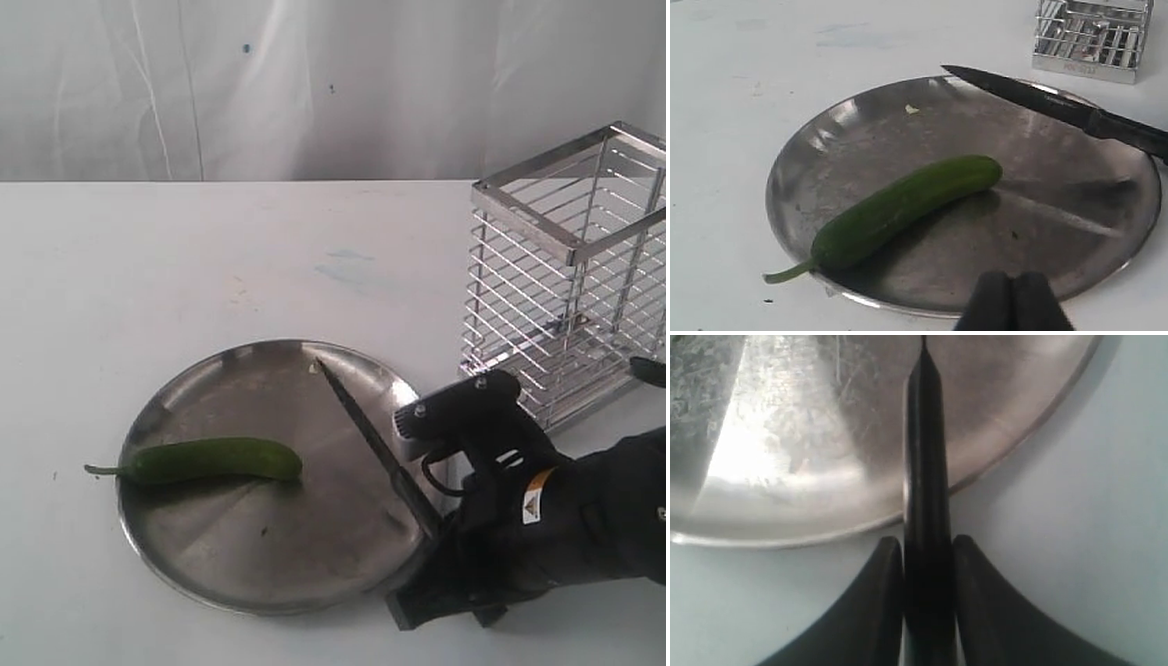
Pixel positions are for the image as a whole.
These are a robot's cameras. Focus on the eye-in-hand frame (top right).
**Question:** Measure the gap from the fingertips to the chilli at column 904, row 208.
**Answer:** 24.4 cm

**Question:** Q: lateral offset of the small pale scrap at column 911, row 109 from the end effector's fingertips.
**Answer:** 7.4 cm to the left

**Question:** How far ahead of your fingertips is the small pale scrap at column 911, row 109, counting only the way the gripper faces?
**Answer:** 34.1 cm

